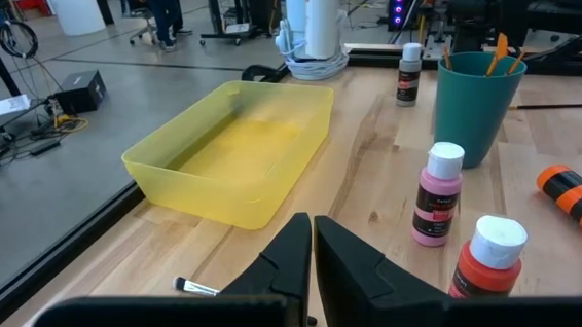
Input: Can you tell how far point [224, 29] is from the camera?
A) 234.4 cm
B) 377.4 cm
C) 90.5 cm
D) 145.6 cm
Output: B
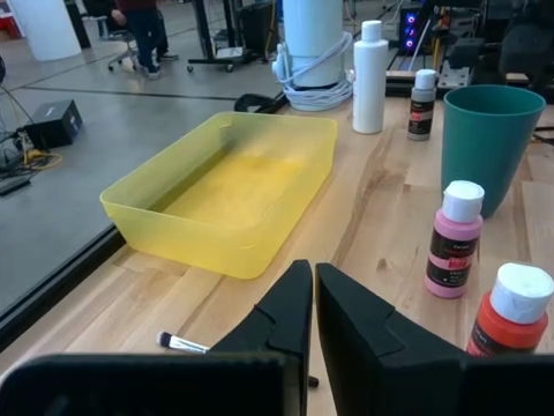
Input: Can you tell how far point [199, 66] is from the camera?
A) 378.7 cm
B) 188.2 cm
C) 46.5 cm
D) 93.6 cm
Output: A
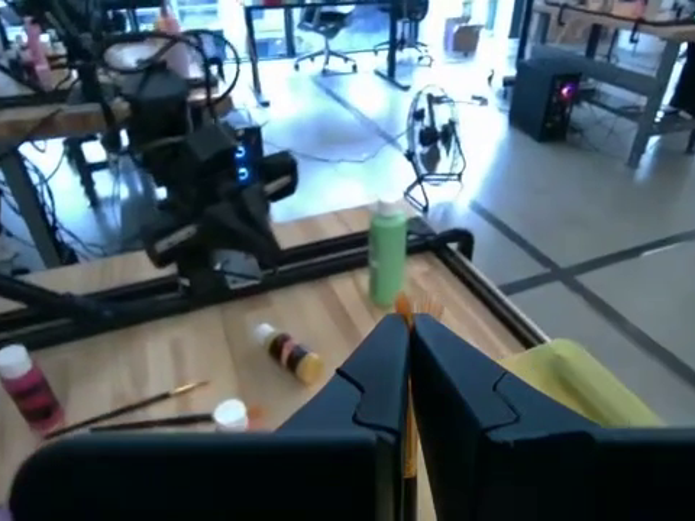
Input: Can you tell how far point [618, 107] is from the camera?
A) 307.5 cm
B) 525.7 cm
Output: A
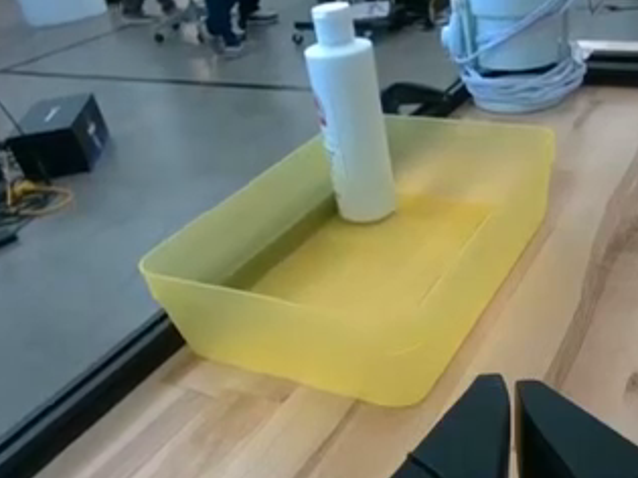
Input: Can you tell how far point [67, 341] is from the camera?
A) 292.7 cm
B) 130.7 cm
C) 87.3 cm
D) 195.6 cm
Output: D
